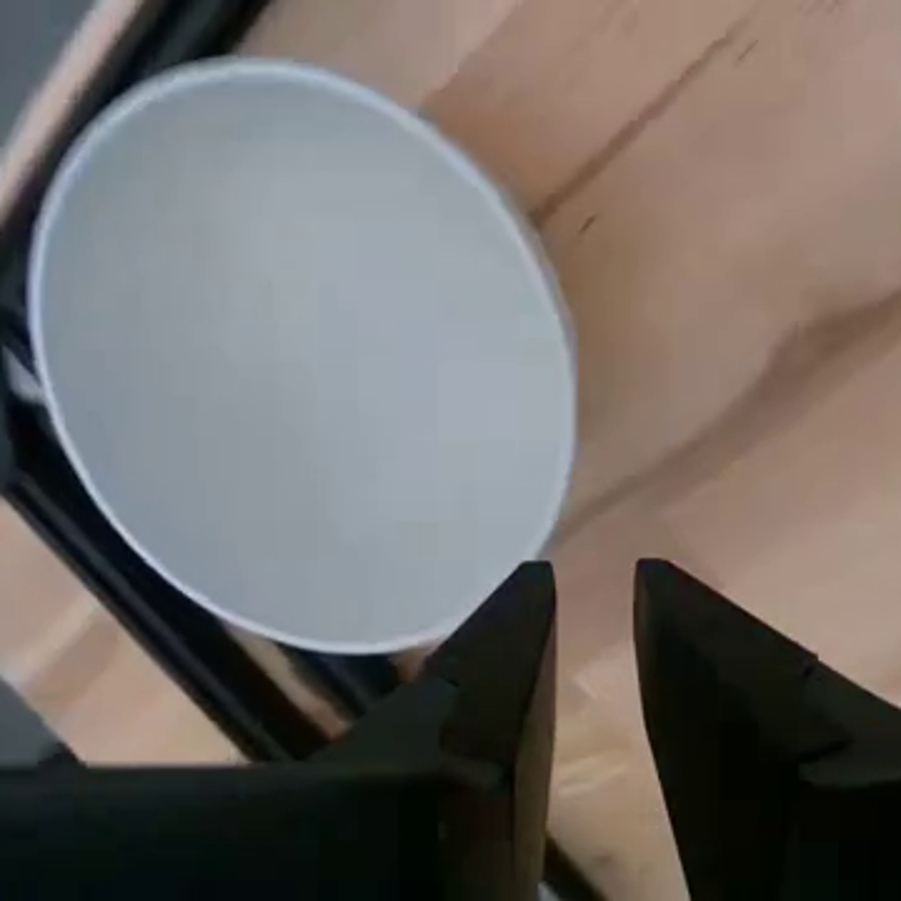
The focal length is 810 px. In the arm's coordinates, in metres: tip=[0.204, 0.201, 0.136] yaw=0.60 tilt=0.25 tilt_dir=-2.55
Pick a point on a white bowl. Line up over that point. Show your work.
White bowl: pixel (306, 376)
Spot straight below the gripper: (680, 360)
Gap right in the image ≈ -0.110 m
Gap up in the image ≈ -0.005 m
Image right, in the arm's axes = (cos(yaw), sin(yaw)) = (cos(0.60), sin(0.60)) = (0.825, 0.565)
Image up, in the arm's axes = (-sin(yaw), cos(yaw)) = (-0.565, 0.825)
Move = gap right × image right + gap up × image up = -0.110 × (0.825, 0.565) + (-0.005) × (-0.565, 0.825) = (-0.088, -0.066) m
New position = tip + move = (0.204, 0.201) + (-0.088, -0.066) = (0.116, 0.135) m
Length of the move = √((-0.088)² + (-0.066)²) = 0.110 m
Lined up to begin with (within 0.02 m)? 0.110 ≥ 0.02, so no
